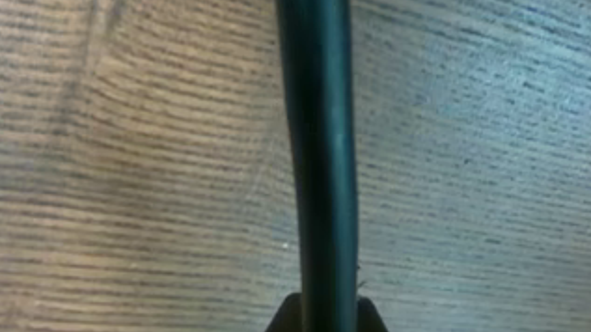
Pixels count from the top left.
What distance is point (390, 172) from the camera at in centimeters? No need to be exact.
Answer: 13 centimeters
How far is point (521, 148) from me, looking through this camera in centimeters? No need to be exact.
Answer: 14 centimeters
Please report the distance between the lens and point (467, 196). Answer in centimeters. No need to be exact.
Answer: 14 centimeters
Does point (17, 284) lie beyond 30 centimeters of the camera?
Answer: no
